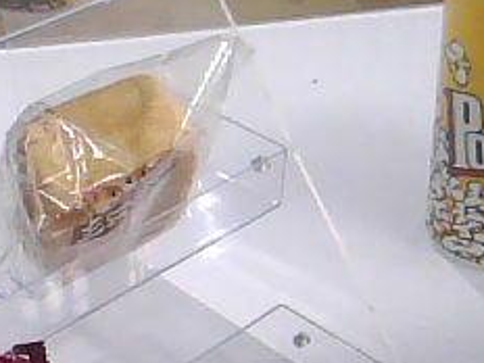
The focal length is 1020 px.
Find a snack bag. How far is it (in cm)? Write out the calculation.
Pixel: (101, 165)
Edges: (11, 129), (190, 192)
Size in the image = sqrt((190 - 11)**2 + (192 - 129)**2) = 190 px
True size ~ 8.1 cm
Distance = focal length * true size / size in the image = 1020 * 8.1 / 190 = 43.5 cm
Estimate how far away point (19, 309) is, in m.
0.41
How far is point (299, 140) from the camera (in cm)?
72.5
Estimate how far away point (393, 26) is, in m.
0.85
